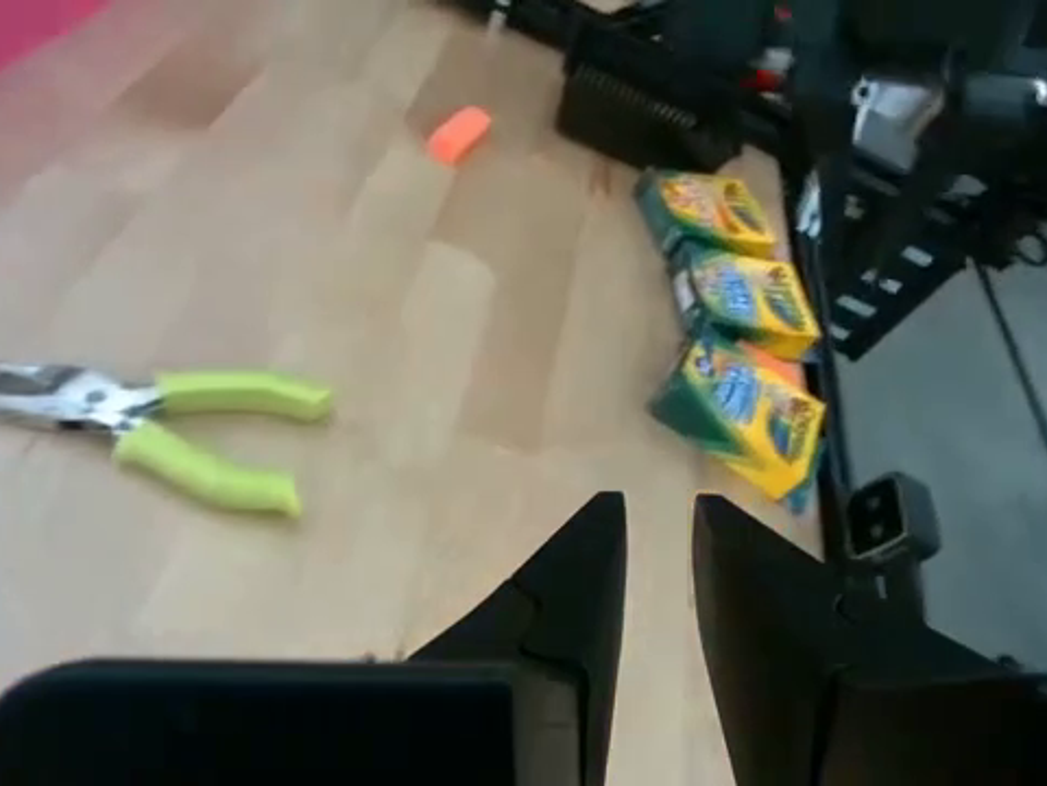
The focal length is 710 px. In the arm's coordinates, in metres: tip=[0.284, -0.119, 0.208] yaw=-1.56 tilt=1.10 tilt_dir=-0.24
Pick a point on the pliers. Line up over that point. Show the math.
Pliers: at (51, 396)
Spot straight below the gripper: below the picture
Offset right in the picture ≈ -0.154 m
Offset up in the picture ≈ 0.126 m
Picture right, in the arm's axes = (cos(yaw), sin(yaw)) = (cos(-1.56), sin(-1.56)) = (0.011, -1.000)
Picture up, in the arm's axes = (-sin(yaw), cos(yaw)) = (1.000, 0.011)
Move = offset right × picture right + offset up × picture up = -0.154 × (0.011, -1.000) + 0.126 × (1.000, 0.011) = (0.124, 0.155) m
Target = tip + move = (0.284, -0.119) + (0.124, 0.155) = (0.408, 0.036) m
Distance to move = √(0.124² + 0.155²) = 0.198 m
Lined up before the move (within 0.02 m)? 0.198 ≥ 0.02, so no
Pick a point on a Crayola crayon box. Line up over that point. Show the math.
Crayola crayon box: at (729, 402)
Spot straight below the gripper: below the picture
Offset right in the picture ≈ 0.168 m
Offset up in the picture ≈ 0.218 m
Picture right, in the arm's axes = (cos(yaw), sin(yaw)) = (cos(-1.56), sin(-1.56)) = (0.011, -1.000)
Picture up, in the arm's axes = (-sin(yaw), cos(yaw)) = (1.000, 0.011)
Move = offset right × picture right + offset up × picture up = 0.168 × (0.011, -1.000) + 0.218 × (1.000, 0.011) = (0.220, -0.166) m
Target = tip + move = (0.284, -0.119) + (0.220, -0.166) = (0.504, -0.285) m
Distance to move = √(0.220² + (-0.166)²) = 0.276 m
Lined up before the move (within 0.02 m)? 0.276 ≥ 0.02, so no
